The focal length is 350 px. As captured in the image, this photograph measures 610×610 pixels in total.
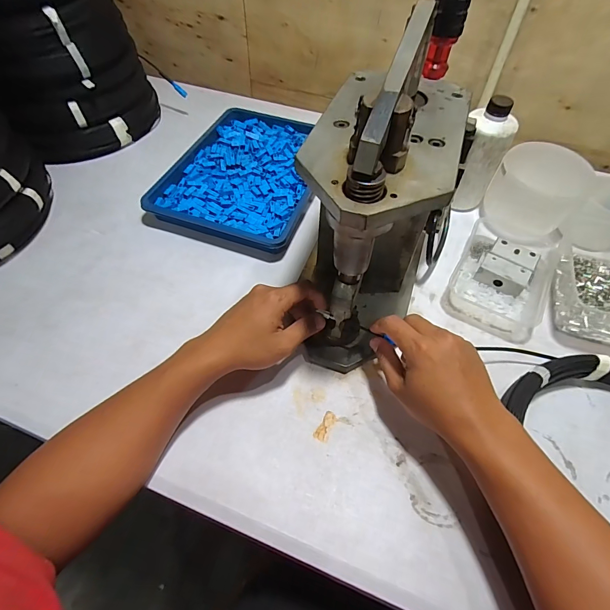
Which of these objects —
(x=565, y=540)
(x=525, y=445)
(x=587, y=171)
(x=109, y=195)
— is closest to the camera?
(x=565, y=540)

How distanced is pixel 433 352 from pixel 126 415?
283 mm

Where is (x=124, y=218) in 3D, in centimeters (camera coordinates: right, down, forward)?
(-29.0, -13.9, 56.9)

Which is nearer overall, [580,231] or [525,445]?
[525,445]

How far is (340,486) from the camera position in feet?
1.156

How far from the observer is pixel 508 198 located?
0.539 metres

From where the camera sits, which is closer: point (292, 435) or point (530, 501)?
point (530, 501)

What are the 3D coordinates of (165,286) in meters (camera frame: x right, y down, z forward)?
(-0.195, -0.027, 0.497)

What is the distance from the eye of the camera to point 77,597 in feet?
2.776

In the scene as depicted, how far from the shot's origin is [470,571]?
31.3 centimetres

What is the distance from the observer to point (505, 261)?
497 millimetres

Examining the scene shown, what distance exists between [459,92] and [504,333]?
29.4 cm

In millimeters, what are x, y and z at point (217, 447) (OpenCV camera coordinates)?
(-91, 148, 368)

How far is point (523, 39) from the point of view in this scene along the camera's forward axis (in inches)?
25.60

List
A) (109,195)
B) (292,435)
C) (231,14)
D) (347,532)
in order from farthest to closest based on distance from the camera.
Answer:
1. (231,14)
2. (109,195)
3. (292,435)
4. (347,532)

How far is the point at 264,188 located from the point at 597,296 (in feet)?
1.683

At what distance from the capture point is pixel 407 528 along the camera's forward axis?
1.086ft

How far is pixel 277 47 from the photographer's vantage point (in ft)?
2.630

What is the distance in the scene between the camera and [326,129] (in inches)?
13.08

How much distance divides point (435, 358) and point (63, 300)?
0.464 m

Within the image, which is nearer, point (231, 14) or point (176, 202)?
point (176, 202)

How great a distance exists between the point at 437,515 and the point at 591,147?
2.646ft

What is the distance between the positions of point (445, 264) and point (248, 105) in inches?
23.42
